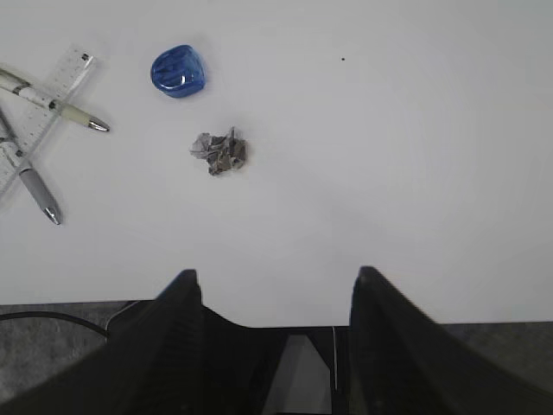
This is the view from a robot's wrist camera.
In three-dimensional space, how far apart are the paper scrap at (219, 152) and the point at (114, 344) (inches)? Answer in a sentence.
=> The segment joining the paper scrap at (219, 152) and the point at (114, 344) has a length of 10.0 inches.
Please tell me the depth of the point at (273, 258) as seen from the camera. [inches] Answer in a sentence.
=> Along the camera's viewing axis, the point at (273, 258) is 13.2 inches out.
For the paper scrap at (219, 152) and the point at (82, 15), whose distance to the camera is larger? Answer in a sentence.
=> Of the two, the paper scrap at (219, 152) and the point at (82, 15), the farther is the point at (82, 15).
If I'm looking through this camera, how far away is the point at (186, 19) (inches)? Answer in a sentence.
=> The z-distance from the camera to the point at (186, 19) is 14.4 inches.
The point at (114, 344) and the point at (436, 22): which is further from the camera? Answer in a sentence.
=> Comparing the point at (114, 344) with the point at (436, 22), the object at greater depth is the point at (436, 22).
Depth to the point at (530, 258), please. [inches] Answer in a sentence.
=> The z-distance from the camera to the point at (530, 258) is 12.1 inches.
For this image, determine the depth of the point at (356, 181). [inches] Tell me briefly.
=> The point at (356, 181) sits 13.0 inches from the camera.
I'm wondering how far the point at (82, 15) is from the point at (186, 19). [inches] Answer in a sentence.
=> The Euclidean distance from the point at (186, 19) to the point at (82, 15) measures 3.8 inches.
